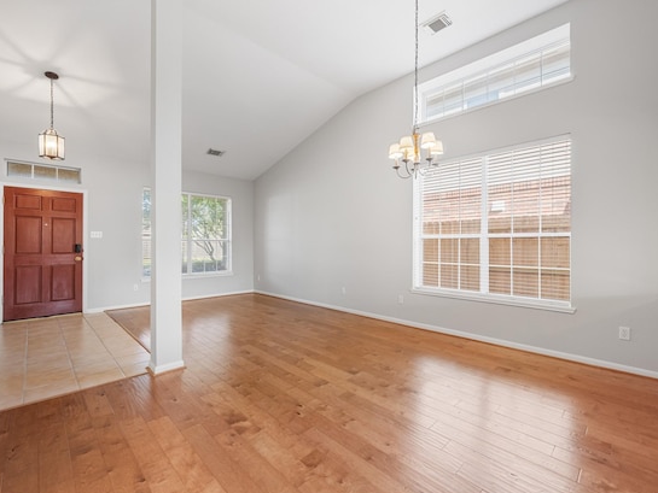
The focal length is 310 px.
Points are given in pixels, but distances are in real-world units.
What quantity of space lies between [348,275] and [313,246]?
1.11m

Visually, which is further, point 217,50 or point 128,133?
point 128,133

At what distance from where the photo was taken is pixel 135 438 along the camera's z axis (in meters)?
1.95

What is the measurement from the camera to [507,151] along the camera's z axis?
3.63 m

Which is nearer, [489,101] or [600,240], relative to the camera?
[600,240]

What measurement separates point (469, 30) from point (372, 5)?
1.22m

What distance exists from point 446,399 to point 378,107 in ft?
14.1

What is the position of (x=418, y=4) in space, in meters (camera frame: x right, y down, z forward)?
(0.96, -2.59, 3.29)

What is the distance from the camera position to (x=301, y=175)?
6.50m

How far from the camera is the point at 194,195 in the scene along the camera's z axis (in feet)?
23.1

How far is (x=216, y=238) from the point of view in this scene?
293 inches

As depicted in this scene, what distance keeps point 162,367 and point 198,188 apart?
4.93m

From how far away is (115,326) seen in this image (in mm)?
4642

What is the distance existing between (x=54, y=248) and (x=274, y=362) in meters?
4.65

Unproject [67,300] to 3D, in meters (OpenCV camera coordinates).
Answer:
(-4.45, 0.92, 5.38)

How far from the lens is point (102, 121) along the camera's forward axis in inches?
195

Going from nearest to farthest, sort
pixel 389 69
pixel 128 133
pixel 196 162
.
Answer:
1. pixel 389 69
2. pixel 128 133
3. pixel 196 162

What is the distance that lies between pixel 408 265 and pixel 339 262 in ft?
4.81

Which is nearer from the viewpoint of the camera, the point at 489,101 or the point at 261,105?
the point at 489,101

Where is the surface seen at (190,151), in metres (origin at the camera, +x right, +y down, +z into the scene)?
(-2.74, -1.89, 6.21)

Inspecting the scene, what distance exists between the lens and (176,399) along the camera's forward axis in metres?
2.43

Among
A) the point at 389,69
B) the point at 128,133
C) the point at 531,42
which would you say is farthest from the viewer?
the point at 128,133

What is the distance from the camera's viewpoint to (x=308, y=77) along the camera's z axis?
481 cm
